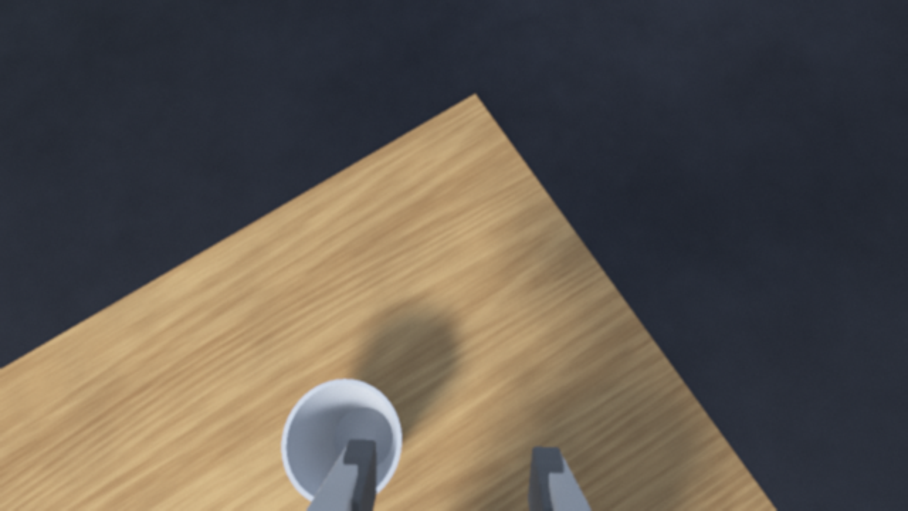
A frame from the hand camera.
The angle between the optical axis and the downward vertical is 17°.
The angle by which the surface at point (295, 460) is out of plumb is 13°.
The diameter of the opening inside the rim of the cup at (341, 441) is 42 mm.
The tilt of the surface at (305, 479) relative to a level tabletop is 77°.
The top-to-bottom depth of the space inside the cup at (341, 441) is 34 mm.
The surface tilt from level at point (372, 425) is 0°.
